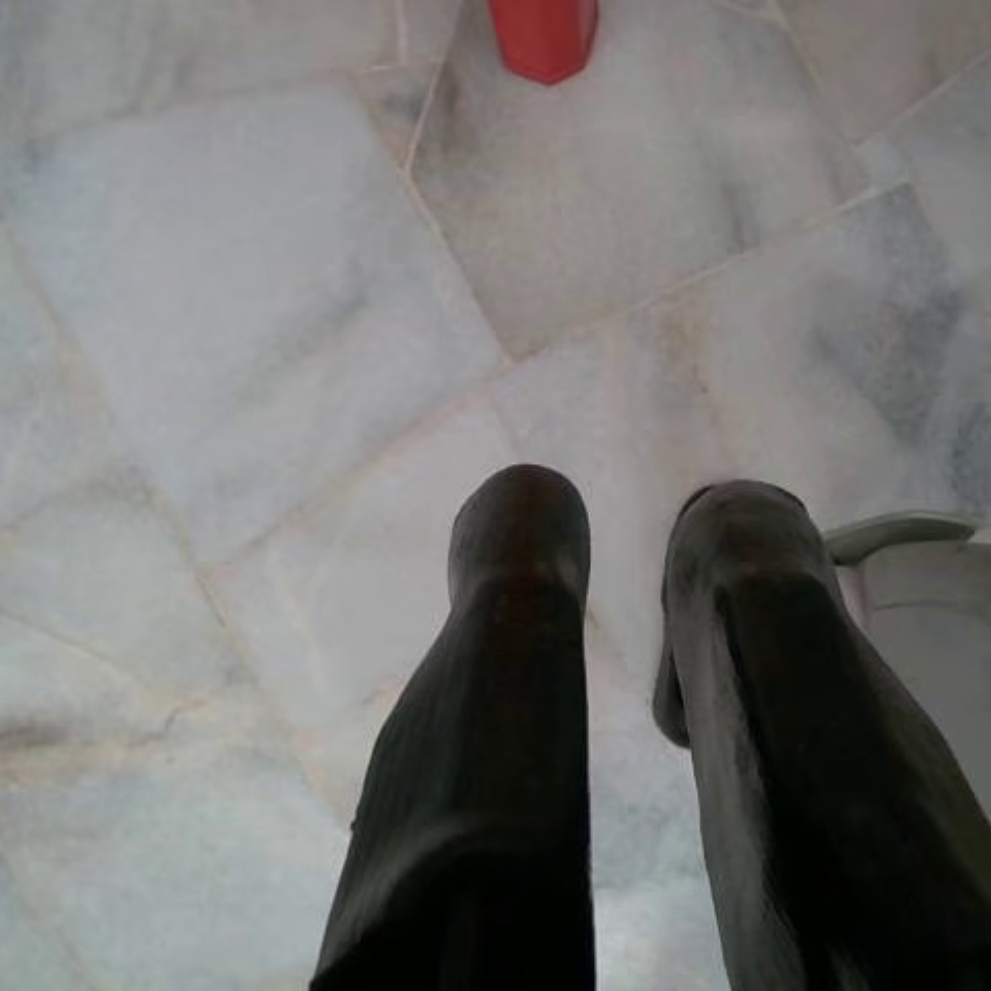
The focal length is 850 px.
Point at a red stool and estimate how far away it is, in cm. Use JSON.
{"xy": [546, 36], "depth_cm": 59.1}
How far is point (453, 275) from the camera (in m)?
0.651
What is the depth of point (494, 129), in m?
0.652
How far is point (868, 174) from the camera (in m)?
0.651
